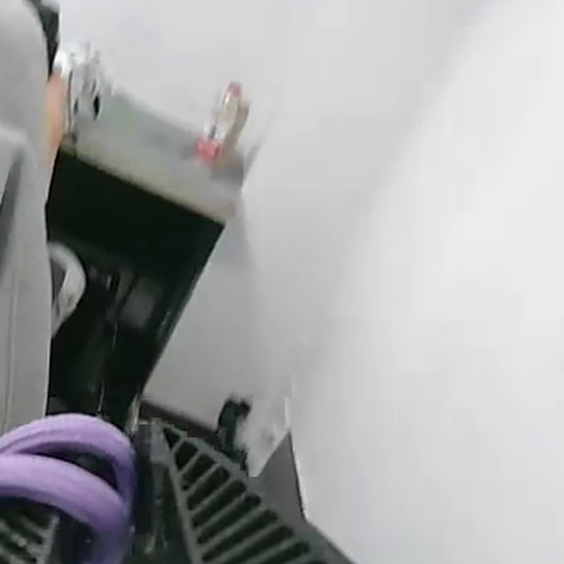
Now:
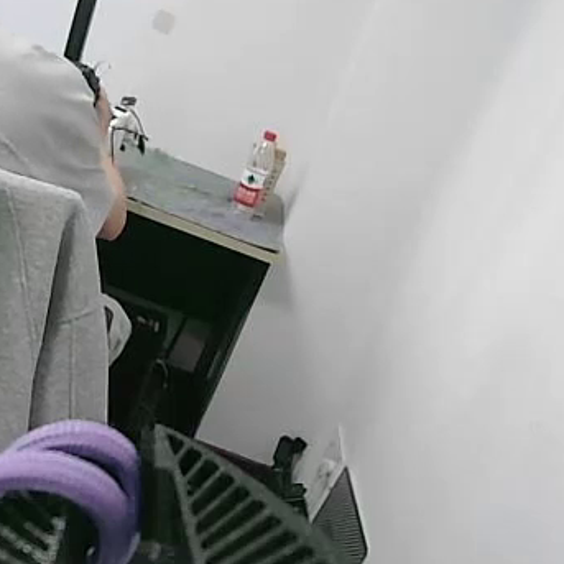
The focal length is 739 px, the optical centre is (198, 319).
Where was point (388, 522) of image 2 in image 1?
[326, 486]
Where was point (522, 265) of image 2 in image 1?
[474, 241]
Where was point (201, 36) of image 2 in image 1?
out of view
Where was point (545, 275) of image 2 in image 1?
[495, 253]
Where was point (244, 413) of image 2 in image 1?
[191, 372]
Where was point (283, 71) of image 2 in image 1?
[251, 26]
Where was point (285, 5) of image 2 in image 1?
out of view
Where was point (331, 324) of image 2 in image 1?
[283, 288]
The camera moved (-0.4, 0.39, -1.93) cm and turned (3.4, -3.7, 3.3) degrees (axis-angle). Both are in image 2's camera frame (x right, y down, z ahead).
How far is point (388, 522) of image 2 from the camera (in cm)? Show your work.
Match in image 1: (326, 486)
Lens distortion: small
Without the rotation = (326, 486) rotated by (-3.4, 3.7, -3.3) degrees = (389, 526)
Shift in y = 526 - 522 = 4 px, too small to triangulate
Estimated depth ~ 139.9 cm
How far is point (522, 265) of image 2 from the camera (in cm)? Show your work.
Match in image 1: (474, 241)
Lens distortion: small
Without the rotation = (474, 241) rotated by (-3.4, 3.7, -3.3) degrees = (524, 266)
Shift in x = 524 - 522 = 2 px, too small to triangulate
Estimated depth ~ 121.9 cm
